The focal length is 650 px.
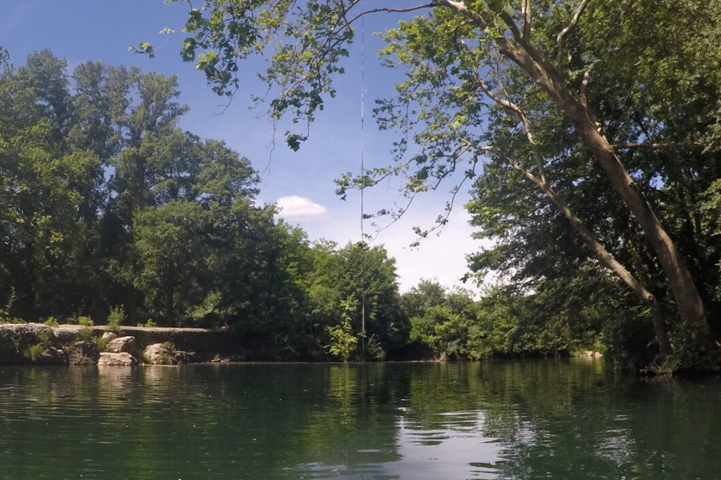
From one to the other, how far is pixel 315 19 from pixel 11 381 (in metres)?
11.7

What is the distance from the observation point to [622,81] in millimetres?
18343

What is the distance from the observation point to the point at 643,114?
19842 millimetres

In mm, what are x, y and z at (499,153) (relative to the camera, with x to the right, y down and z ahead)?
(3967, -2482, 18595)

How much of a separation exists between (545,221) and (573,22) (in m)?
6.85

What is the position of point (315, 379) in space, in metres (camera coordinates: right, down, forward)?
(-1.43, 4.41, 20.54)

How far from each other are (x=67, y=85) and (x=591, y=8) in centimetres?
4605

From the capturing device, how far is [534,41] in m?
19.9

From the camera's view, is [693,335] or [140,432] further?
[693,335]

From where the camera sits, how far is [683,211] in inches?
786

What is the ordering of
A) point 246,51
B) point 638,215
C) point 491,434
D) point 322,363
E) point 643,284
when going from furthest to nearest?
1. point 322,363
2. point 643,284
3. point 638,215
4. point 246,51
5. point 491,434

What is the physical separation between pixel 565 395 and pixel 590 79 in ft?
34.5

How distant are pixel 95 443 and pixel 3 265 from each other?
35941 mm

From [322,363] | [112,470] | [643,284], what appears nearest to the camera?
[112,470]

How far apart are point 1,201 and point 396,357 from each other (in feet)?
101

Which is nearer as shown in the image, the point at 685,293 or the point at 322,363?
the point at 685,293

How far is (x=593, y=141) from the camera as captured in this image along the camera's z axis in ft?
54.5

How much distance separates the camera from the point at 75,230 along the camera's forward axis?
130 ft

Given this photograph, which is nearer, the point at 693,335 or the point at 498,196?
the point at 693,335

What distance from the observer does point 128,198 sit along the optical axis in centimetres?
4773

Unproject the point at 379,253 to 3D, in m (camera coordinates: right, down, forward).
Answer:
(1.49, 1.11, 51.51)

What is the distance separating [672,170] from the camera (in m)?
18.5

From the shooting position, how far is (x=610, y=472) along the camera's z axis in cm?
532
